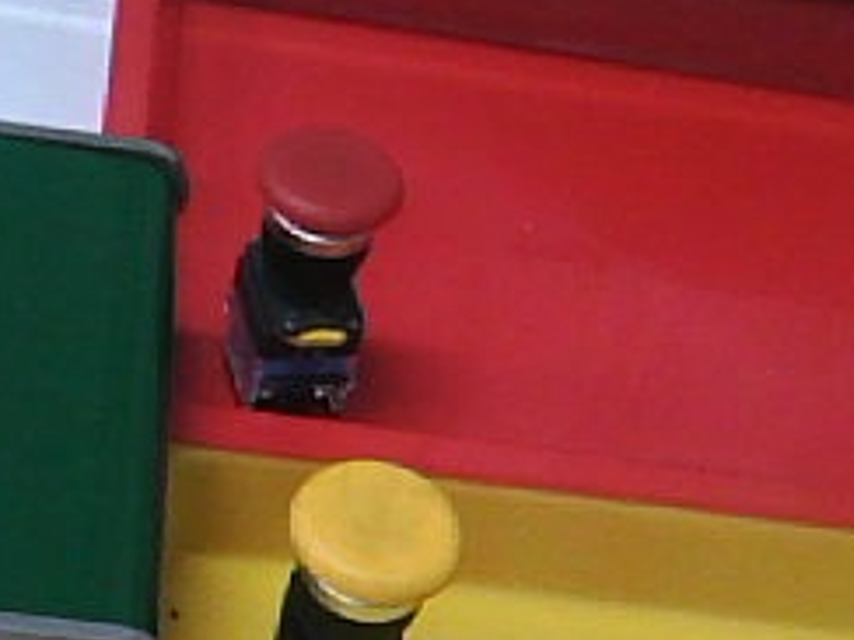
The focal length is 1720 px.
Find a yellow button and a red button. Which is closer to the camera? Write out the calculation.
Yellow button: pixel (369, 522), depth ≈ 36.3 cm
Red button: pixel (330, 183), depth ≈ 43.3 cm
Compare the depths: 36.3 < 43.3
Closer to the camera: yellow button
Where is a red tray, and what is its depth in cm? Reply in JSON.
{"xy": [743, 246], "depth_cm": 56.6}
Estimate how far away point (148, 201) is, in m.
0.430
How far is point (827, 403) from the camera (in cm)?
52.3
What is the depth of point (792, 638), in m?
0.459
